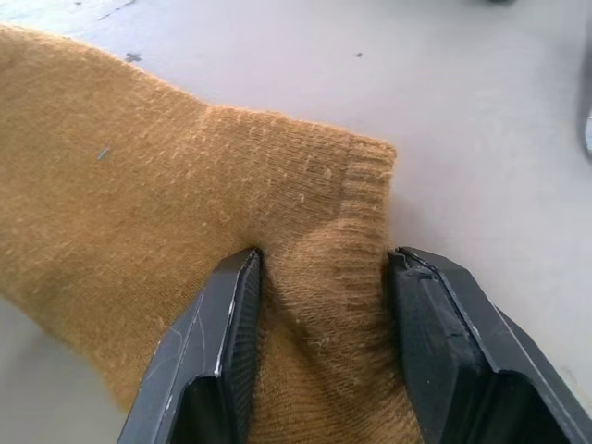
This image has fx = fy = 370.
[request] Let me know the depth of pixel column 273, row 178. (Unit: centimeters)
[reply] around 9.4 cm
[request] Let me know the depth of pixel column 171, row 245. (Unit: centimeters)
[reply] around 9.6 cm
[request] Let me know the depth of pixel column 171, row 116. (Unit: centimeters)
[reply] around 11.2 cm
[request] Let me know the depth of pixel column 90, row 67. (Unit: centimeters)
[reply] around 12.0 cm
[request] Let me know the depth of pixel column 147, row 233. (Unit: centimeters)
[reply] around 9.7 cm
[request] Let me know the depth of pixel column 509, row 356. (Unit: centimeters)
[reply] around 5.8 cm
